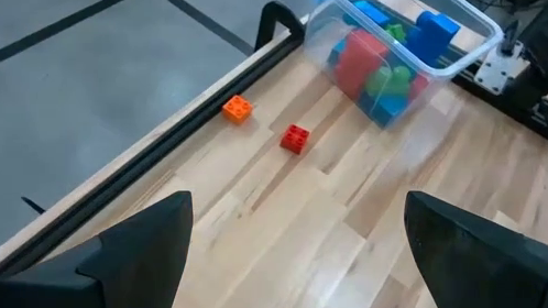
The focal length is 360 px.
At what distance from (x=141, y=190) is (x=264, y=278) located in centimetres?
18.8

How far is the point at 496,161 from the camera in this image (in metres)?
0.572

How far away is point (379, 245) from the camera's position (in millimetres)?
465

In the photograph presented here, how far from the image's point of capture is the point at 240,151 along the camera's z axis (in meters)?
0.504

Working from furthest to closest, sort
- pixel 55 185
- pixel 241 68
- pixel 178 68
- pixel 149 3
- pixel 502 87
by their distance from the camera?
pixel 149 3
pixel 178 68
pixel 55 185
pixel 502 87
pixel 241 68

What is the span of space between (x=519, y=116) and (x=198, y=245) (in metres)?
0.585

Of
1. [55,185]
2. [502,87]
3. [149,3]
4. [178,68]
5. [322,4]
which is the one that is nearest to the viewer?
[322,4]

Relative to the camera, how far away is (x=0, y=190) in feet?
4.171

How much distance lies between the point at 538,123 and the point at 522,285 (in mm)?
691

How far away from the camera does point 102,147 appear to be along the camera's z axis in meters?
1.426

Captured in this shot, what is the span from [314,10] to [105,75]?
1.369m

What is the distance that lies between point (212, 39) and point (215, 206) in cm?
156.9

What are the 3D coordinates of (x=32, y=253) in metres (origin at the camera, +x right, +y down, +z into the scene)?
(-0.262, 0.108, 0.381)

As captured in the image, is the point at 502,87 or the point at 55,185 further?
the point at 55,185

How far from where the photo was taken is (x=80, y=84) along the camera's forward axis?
157.2 centimetres

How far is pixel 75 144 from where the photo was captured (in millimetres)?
1413

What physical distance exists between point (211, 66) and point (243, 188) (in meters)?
1.383

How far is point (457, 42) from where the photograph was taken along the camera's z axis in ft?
1.843

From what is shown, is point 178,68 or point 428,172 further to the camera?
point 178,68

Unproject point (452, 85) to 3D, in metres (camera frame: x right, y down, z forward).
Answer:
(0.328, -0.126, 0.653)

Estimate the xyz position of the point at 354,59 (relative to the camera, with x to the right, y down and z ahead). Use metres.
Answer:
(0.123, -0.143, 0.540)

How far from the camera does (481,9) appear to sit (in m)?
2.190

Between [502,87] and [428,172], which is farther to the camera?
[502,87]
